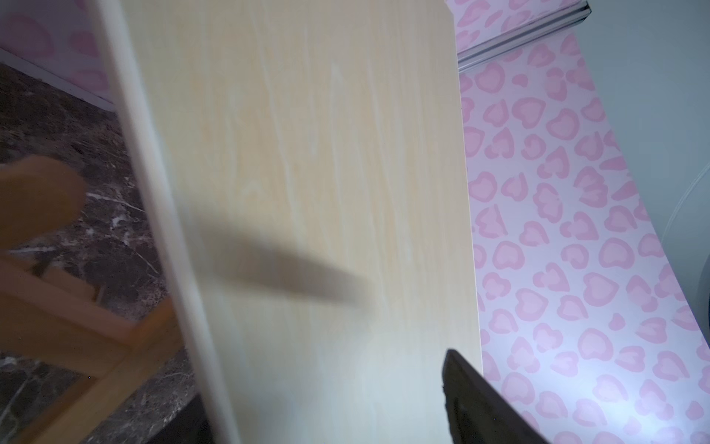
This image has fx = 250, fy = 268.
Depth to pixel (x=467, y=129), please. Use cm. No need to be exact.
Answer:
63 cm
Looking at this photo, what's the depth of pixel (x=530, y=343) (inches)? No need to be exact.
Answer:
23 in
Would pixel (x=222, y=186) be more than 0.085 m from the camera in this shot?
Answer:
no
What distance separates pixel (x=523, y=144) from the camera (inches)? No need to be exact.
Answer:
24 in
